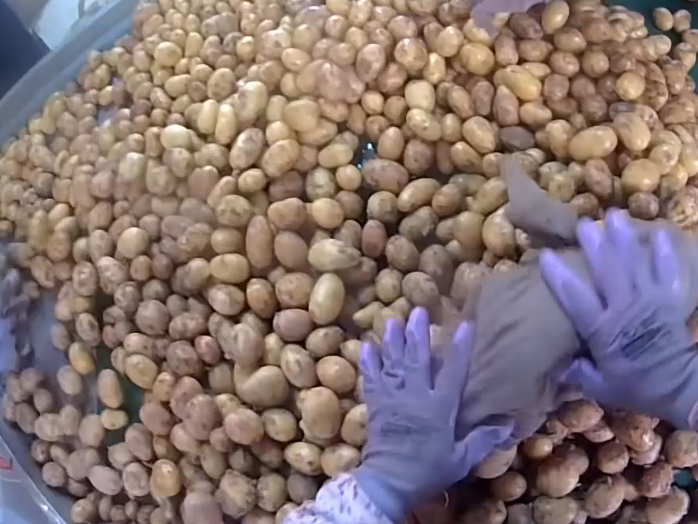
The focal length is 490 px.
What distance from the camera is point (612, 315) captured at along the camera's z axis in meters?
0.32

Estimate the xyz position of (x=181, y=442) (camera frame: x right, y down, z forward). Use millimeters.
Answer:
(-212, 215, 535)

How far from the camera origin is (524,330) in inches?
13.36

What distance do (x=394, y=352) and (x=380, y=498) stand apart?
0.13 metres

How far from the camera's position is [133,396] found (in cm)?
60.3

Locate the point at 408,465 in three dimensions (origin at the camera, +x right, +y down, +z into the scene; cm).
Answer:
(4.0, 16.2, 36.0)

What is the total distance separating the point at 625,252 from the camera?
32.7cm

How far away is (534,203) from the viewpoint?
0.40 m

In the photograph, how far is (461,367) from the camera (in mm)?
381

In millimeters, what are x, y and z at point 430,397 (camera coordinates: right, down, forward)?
(63, 113, 388)

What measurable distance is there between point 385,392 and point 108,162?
57.8 centimetres

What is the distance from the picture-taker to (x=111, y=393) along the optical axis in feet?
1.94

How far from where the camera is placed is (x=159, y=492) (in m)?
0.54

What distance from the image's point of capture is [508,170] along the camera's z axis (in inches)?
16.35

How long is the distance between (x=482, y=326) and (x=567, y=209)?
0.414ft
